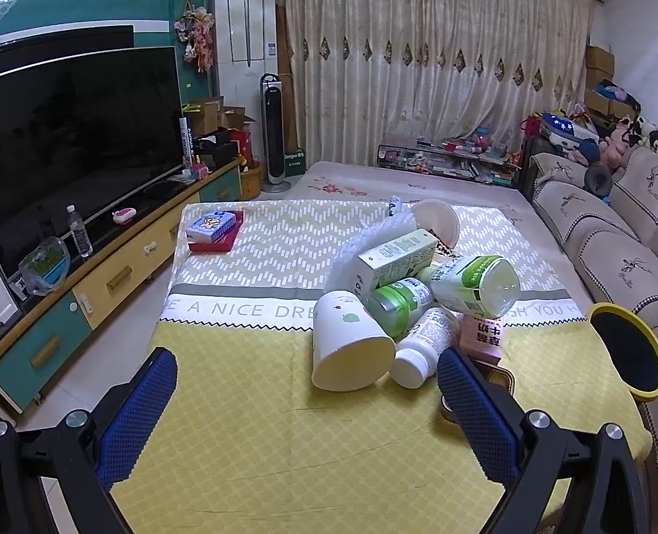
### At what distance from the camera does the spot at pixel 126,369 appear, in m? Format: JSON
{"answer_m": 1.071}

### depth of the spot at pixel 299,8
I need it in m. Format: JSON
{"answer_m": 2.183}

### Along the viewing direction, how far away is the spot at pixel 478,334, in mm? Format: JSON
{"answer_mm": 302}

